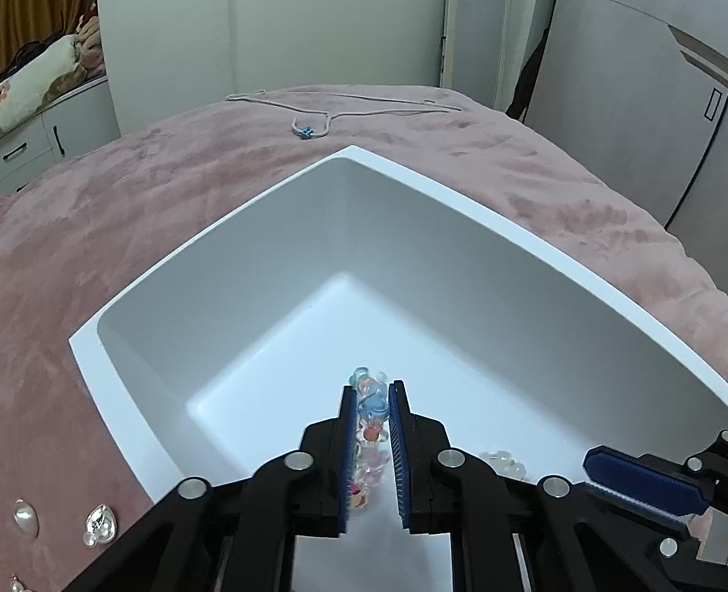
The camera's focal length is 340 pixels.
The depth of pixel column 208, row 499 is 6.1 cm.
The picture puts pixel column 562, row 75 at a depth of 115.5 cm.
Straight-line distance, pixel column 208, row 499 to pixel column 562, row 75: 181.2 cm.
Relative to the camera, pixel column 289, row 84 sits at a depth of 98.7 cm.
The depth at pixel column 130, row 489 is 13.9 cm.
